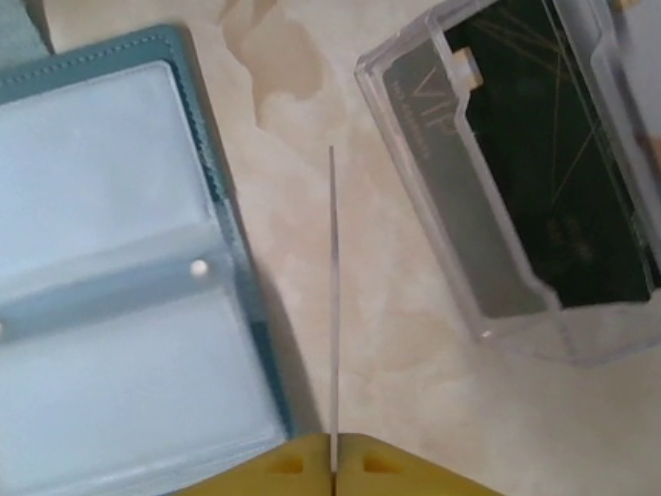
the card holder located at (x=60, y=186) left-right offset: 8.6 centimeters left
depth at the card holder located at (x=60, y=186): 19.0 centimeters
